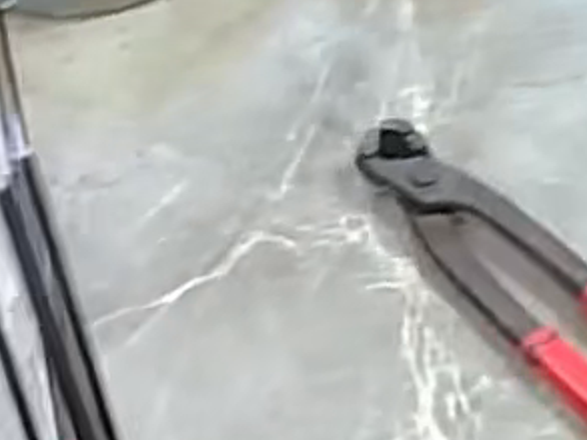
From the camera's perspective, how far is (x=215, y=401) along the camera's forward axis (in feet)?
1.226

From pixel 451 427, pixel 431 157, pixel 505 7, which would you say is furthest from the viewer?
pixel 505 7

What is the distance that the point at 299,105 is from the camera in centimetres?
43.0

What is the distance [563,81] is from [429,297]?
0.345 ft

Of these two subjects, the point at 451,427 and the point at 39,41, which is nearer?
the point at 451,427

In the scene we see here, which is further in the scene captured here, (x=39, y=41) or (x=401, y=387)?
(x=39, y=41)

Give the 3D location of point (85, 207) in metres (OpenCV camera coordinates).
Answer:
(-0.076, -0.005, 0.410)

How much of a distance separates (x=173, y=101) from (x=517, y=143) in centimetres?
13.2

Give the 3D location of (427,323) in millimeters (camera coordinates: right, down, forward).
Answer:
(45, 34, 382)

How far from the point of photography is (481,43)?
43.8cm

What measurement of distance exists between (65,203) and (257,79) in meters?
0.089

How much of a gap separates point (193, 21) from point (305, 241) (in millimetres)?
111

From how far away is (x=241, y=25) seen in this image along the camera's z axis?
1.477ft

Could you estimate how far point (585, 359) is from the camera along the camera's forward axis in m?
0.373

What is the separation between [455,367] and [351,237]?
0.059 m

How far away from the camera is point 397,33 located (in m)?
0.443

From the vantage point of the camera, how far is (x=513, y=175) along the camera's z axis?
1.337 feet

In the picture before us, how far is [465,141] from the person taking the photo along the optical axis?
1.358 feet

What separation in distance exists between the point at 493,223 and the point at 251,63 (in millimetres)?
119

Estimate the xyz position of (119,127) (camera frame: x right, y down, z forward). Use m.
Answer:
(-0.067, -0.036, 0.430)

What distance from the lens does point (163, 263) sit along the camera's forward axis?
15.62 inches

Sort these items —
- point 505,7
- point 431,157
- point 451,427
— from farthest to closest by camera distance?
point 505,7 → point 431,157 → point 451,427

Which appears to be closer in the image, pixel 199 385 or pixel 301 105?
pixel 199 385
